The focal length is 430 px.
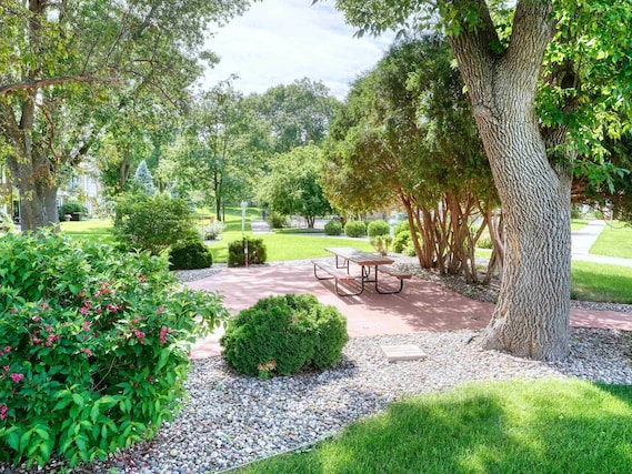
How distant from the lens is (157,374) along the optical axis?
8.33 ft

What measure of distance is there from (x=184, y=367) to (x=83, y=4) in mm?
10725

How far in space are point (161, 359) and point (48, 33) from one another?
533 cm

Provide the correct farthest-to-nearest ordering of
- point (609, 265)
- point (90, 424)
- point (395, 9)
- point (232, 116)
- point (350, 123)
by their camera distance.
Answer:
1. point (232, 116)
2. point (609, 265)
3. point (350, 123)
4. point (395, 9)
5. point (90, 424)

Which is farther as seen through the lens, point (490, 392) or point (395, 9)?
point (395, 9)

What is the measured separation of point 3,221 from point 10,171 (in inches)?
300

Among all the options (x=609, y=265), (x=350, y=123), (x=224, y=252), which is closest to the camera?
(x=350, y=123)

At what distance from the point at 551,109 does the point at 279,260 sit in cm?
1041

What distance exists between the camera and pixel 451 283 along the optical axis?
33.6 feet

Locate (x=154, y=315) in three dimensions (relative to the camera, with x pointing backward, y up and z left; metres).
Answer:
(-2.50, -0.46, 0.94)

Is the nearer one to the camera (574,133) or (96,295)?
(96,295)

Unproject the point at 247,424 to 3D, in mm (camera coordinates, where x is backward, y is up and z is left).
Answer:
(-3261, -1431, 525)

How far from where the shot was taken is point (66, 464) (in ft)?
8.71

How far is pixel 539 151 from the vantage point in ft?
15.1

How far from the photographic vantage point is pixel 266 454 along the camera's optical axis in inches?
113

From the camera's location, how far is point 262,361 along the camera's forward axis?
13.8 feet

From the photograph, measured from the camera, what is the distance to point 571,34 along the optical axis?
459 centimetres

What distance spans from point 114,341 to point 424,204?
8504mm

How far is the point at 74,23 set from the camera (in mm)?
8907

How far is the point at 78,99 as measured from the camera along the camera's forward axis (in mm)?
9786

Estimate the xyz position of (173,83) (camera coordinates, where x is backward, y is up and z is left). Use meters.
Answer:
(-10.09, 3.62, 3.36)

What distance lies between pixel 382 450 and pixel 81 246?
8.26 feet

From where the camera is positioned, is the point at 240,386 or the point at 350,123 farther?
the point at 350,123
